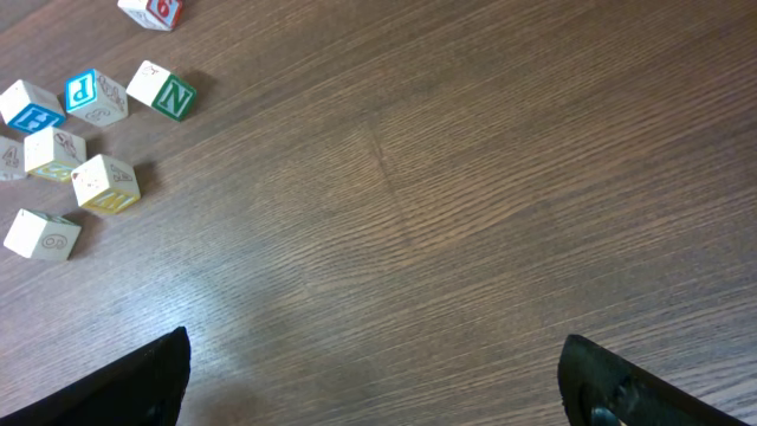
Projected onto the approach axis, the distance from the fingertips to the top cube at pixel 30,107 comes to 0.252 m.
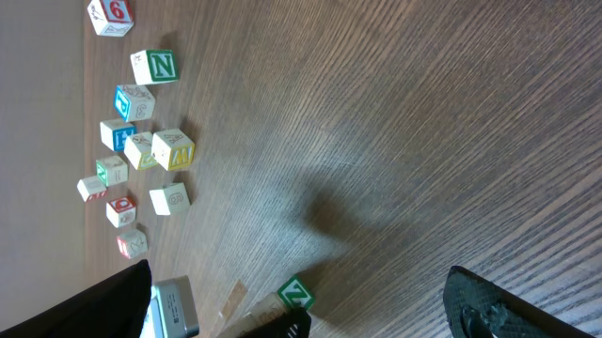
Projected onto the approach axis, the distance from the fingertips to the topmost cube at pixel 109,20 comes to 0.277 m.
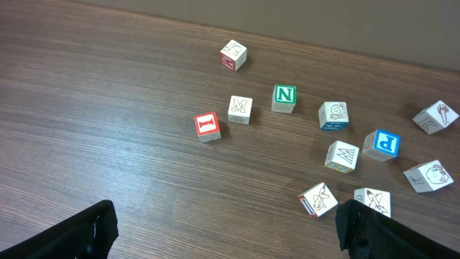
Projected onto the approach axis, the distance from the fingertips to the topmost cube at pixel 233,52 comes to 0.304 m.
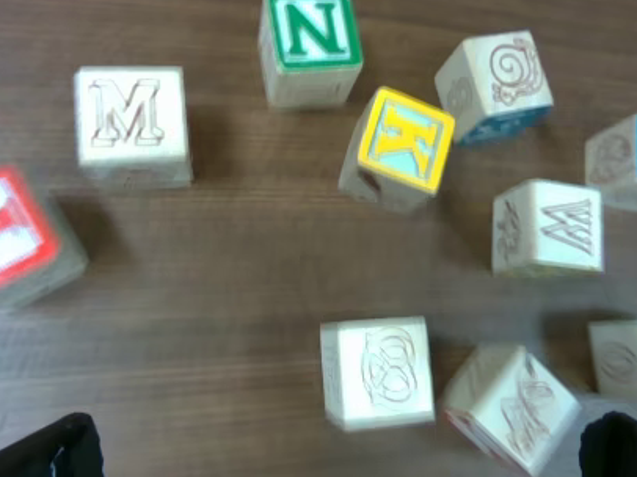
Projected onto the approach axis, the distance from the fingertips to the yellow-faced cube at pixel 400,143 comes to 0.101 m.
